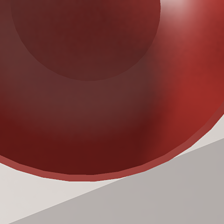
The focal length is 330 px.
The gap from the gripper tips to the bowl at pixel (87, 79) is around 53mm.
